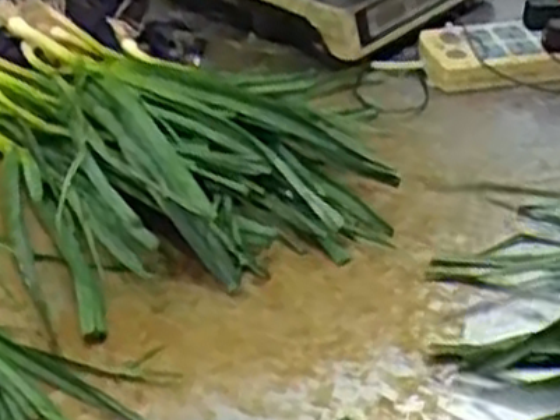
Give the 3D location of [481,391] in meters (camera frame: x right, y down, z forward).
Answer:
(0.155, 0.141, 0.794)

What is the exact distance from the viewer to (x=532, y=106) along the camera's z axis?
1.116 m

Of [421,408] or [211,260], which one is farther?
[211,260]

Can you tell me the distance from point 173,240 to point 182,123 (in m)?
0.126

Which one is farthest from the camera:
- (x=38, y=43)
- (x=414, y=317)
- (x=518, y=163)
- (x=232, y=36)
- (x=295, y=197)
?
(x=232, y=36)

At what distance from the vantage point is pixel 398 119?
110.1cm

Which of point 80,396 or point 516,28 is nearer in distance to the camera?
point 80,396

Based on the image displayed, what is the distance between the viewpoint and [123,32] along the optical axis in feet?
3.916

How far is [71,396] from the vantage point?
764mm

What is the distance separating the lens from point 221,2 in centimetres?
126.2

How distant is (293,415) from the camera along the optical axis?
759 millimetres

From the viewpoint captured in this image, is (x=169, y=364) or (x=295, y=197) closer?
(x=169, y=364)

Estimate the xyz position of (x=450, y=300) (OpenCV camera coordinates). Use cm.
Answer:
(14.2, 7.6, 85.8)

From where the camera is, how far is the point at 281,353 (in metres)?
0.807

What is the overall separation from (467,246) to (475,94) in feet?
0.847

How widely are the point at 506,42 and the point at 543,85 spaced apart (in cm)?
6.7

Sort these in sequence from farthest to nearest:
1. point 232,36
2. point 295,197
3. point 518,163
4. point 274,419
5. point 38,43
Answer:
point 232,36 → point 38,43 → point 518,163 → point 295,197 → point 274,419

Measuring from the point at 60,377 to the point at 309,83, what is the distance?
448 mm

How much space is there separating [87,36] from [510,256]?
52.9 centimetres

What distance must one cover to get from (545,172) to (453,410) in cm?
34.4

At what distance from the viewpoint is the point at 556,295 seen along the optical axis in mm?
858

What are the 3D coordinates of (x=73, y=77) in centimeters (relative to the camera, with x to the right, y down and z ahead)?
(-20.7, -13.3, 106.3)

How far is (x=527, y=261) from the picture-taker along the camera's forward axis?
2.931ft
